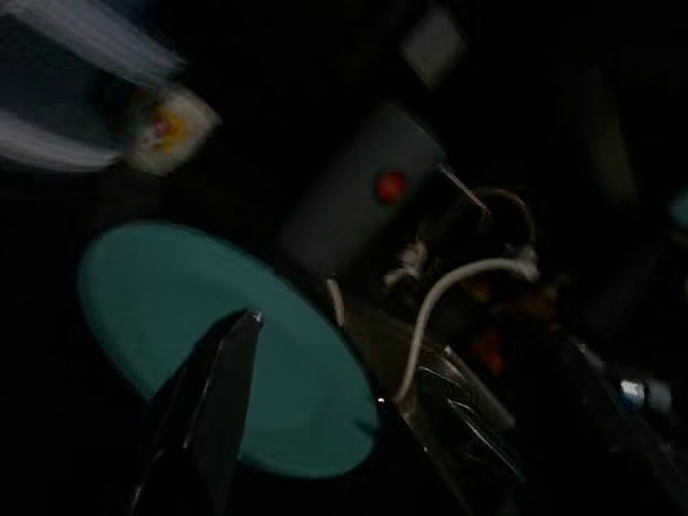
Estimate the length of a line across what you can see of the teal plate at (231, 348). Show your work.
True size ≈ 21.4 cm
Edges: (85, 253), (374, 441)
Size in the image = √((374 - 85)² + (441 - 253)²) = 345 px
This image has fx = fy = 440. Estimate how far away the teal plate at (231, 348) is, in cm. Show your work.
Distance = focal length · true size / size in the image = 440 · 21.4 / 345 = 27.3 cm
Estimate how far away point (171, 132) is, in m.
0.454
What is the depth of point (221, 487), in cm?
7.5
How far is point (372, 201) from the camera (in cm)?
57.2
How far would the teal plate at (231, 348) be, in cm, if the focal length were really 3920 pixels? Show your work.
Distance = focal length · true size / size in the image = 3920 · 21.4 / 345 = 243.2 cm
